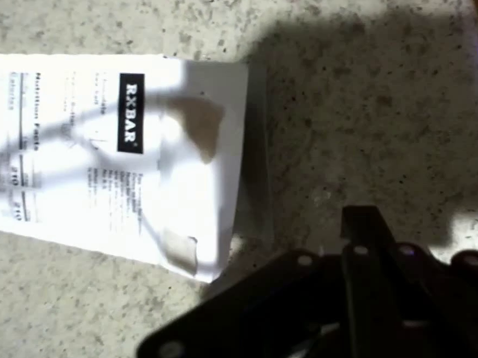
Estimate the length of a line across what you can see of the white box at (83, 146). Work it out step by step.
Physical size ≈ 12.1 cm
Edge pixels: (73, 245), (93, 55)
Apparent size = sqrt((93 - 73)^2 + (245 - 55)^2) = 191 px
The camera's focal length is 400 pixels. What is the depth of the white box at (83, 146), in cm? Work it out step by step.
Depth = focal length * physical size / apparent size = 400 * 12.1 / 191 = 25.3 cm
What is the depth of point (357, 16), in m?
0.239
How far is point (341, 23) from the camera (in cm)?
24.3
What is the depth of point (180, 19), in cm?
28.1
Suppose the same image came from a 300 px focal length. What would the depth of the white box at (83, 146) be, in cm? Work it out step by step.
Depth = focal length * physical size / apparent size = 300 * 12.1 / 191 = 19.0 cm
